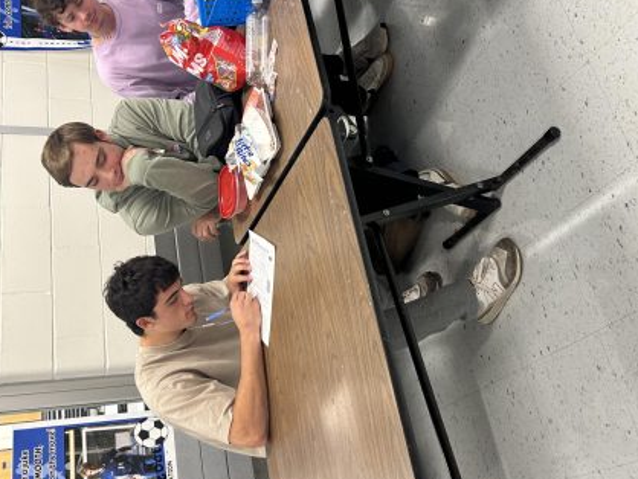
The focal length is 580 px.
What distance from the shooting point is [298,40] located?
152 centimetres

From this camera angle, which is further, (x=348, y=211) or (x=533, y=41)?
(x=533, y=41)

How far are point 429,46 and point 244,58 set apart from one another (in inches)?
31.5

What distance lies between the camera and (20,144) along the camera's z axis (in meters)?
2.89

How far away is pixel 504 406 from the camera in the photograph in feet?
6.26

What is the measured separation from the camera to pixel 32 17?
319 cm

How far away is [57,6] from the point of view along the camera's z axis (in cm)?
215

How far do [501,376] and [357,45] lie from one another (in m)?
1.44

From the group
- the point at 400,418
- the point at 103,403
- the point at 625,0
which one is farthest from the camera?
the point at 103,403

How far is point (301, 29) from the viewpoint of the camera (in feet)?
4.94

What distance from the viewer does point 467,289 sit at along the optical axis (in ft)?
6.13

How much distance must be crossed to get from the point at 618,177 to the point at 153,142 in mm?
1465

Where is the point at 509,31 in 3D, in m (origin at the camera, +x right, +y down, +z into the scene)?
(0.60, -0.67, 1.86)

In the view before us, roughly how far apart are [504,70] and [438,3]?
0.44 metres

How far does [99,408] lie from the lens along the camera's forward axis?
256 cm

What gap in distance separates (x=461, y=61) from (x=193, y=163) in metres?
1.01

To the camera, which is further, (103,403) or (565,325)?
(103,403)

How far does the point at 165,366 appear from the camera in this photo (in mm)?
1846

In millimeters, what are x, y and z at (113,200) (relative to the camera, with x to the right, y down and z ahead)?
(-787, -149, 2149)

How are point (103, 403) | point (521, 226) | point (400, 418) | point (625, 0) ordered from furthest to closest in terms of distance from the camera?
point (103, 403), point (521, 226), point (625, 0), point (400, 418)

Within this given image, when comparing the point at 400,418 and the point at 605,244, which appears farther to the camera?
the point at 605,244

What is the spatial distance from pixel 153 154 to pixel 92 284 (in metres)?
1.16

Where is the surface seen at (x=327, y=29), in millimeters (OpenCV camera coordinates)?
(38, -1002, 2713)
